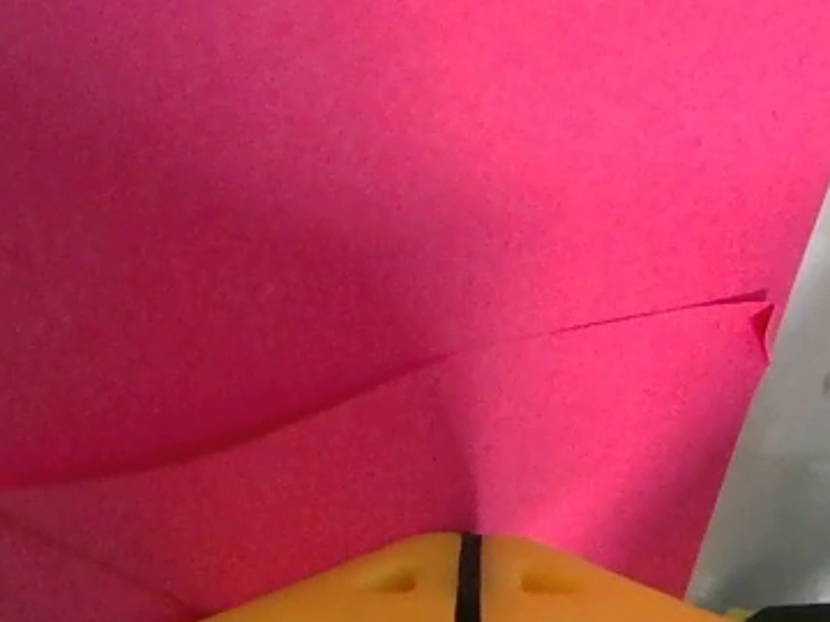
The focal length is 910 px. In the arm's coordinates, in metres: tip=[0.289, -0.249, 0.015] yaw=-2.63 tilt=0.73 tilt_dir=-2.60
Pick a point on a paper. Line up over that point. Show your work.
Paper: at (372, 38)
Going straight down, the gripper lands at: (458, 568)
Offset right in the picture ≈ -0.009 m
Offset up in the picture ≈ 0.057 m
Picture right, in the arm's axes = (cos(yaw), sin(yaw)) = (cos(-2.63), sin(-2.63)) = (-0.872, -0.490)
Picture up, in the arm's axes = (-sin(yaw), cos(yaw)) = (0.490, -0.872)
Move = offset right · picture right + offset up · picture up = -0.009 · (-0.872, -0.490) + 0.057 · (0.490, -0.872) = (0.036, -0.045) m
Goal = tip + move = (0.289, -0.249) + (0.036, -0.045) = (0.325, -0.294) m
Distance to move = √(0.036² + (-0.045)²) = 0.058 m
Lined up already (within 0.02 m)? 0.058 ≥ 0.02, so no
